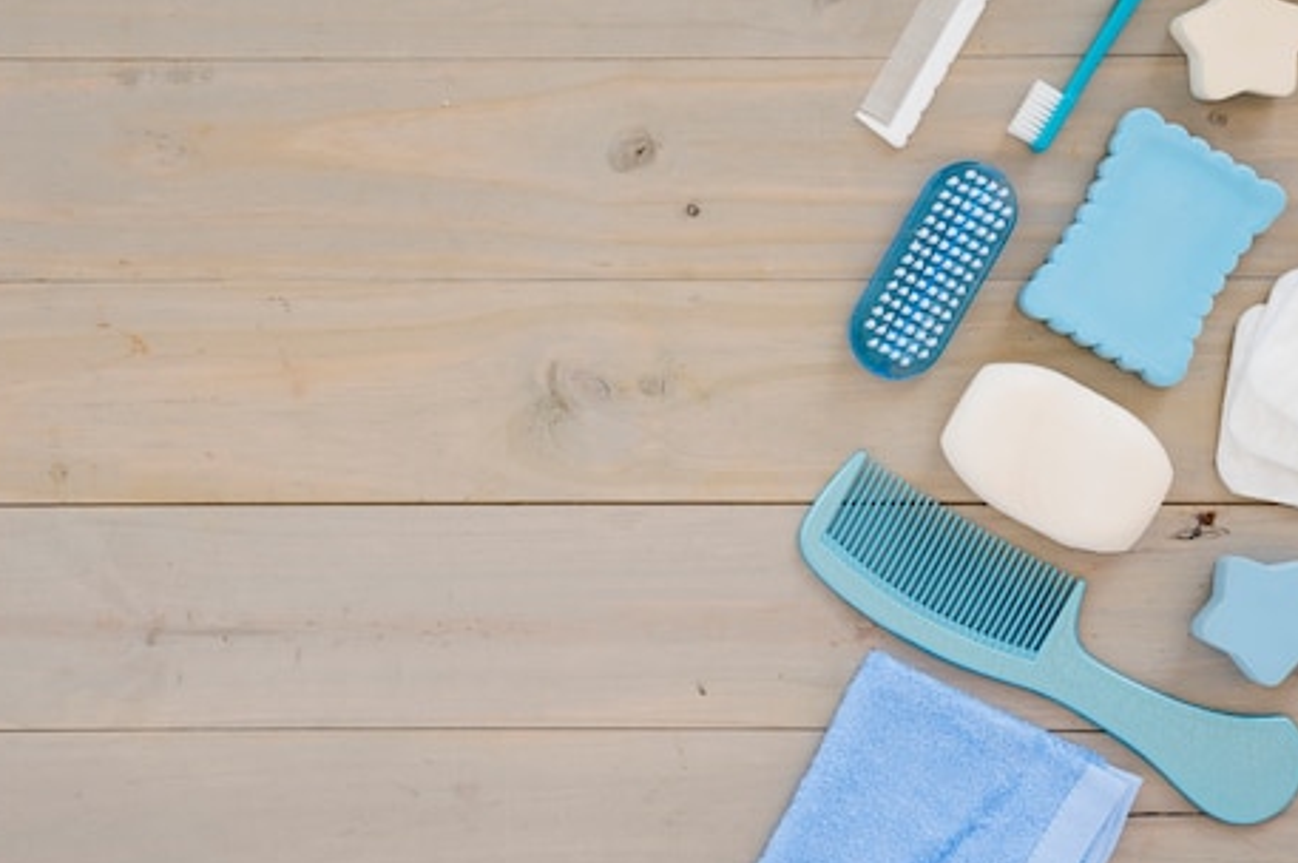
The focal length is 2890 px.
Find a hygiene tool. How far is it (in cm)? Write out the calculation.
Position in the image: (1032, 634)
Opposite edges: (816, 498), (1288, 799)
Size in the image = √((1288 − 816)² + (799 − 498)²) = 560 px
Physical size ≈ 20.6 cm
Distance from the camera = focal length × physical size / size in the image = 2890 × 20.6 / 560 = 106.3 cm
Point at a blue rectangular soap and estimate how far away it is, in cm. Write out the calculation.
Position in the image: (1151, 248)
Opposite edges: (1089, 347), (1211, 149)
Size in the image = √((1211 − 1089)² + (347 − 149)²) = 233 px
Physical size ≈ 8.5 cm
Distance from the camera = focal length × physical size / size in the image = 2890 × 8.5 / 233 = 105.4 cm
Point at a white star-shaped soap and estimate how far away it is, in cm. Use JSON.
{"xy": [1242, 41], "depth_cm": 105.1}
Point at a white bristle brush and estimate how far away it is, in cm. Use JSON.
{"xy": [1060, 103], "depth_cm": 105.8}
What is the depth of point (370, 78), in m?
1.069
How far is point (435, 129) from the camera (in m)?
1.068
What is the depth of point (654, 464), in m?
1.070
